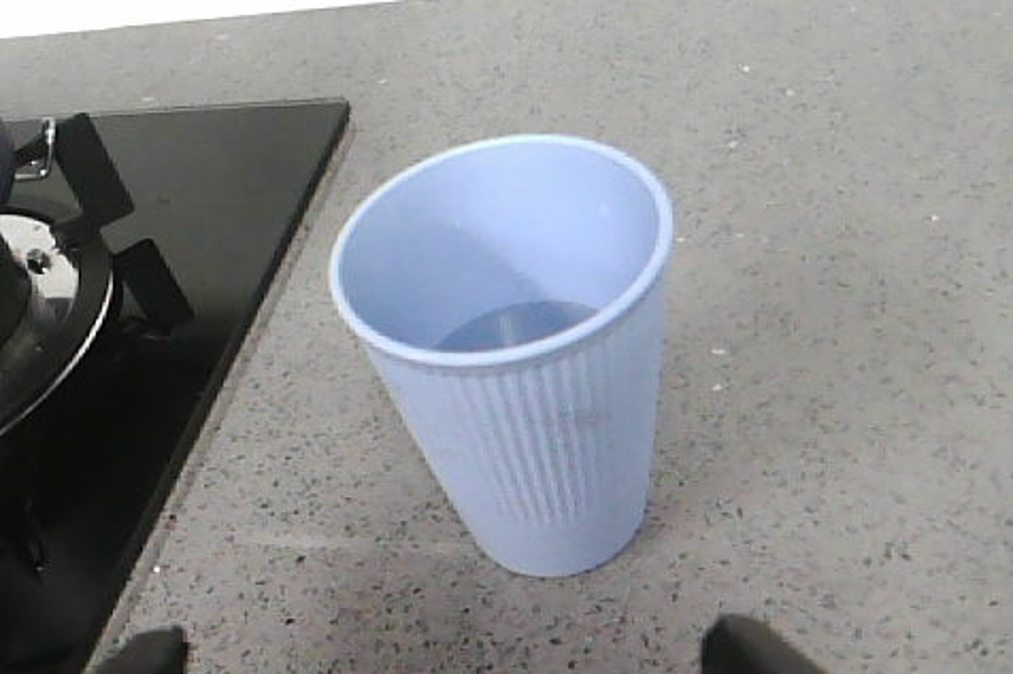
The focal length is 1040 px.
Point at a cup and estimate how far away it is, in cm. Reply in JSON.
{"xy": [496, 279], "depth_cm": 29.0}
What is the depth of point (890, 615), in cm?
27.7
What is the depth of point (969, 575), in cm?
28.0
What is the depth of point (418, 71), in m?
0.514
